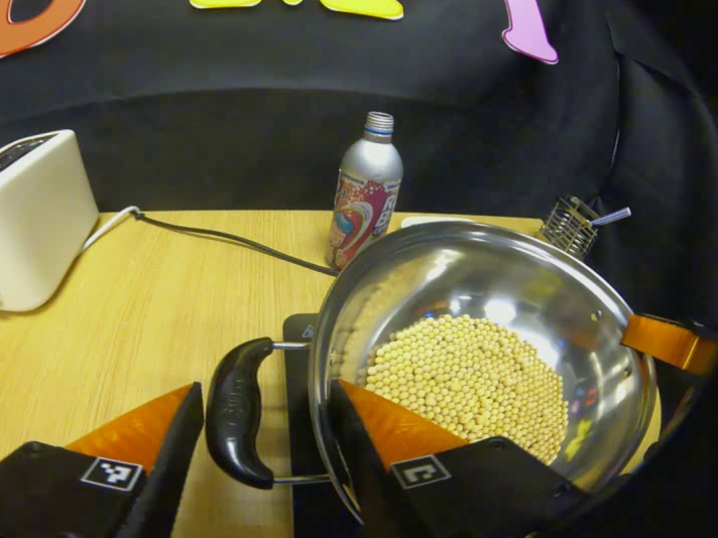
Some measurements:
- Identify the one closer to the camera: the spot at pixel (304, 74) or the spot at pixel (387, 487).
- The spot at pixel (387, 487).
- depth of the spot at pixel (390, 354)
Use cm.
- Around 21.3 centimeters.
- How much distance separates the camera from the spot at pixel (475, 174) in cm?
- Around 62.0 centimeters.
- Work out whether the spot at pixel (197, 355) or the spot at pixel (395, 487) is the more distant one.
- The spot at pixel (197, 355).
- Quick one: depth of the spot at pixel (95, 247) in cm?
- Around 29.2 centimeters.
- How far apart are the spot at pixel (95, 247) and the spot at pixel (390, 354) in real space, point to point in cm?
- Around 35.8 centimeters.
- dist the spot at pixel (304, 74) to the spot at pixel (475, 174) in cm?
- Around 40.1 centimeters.
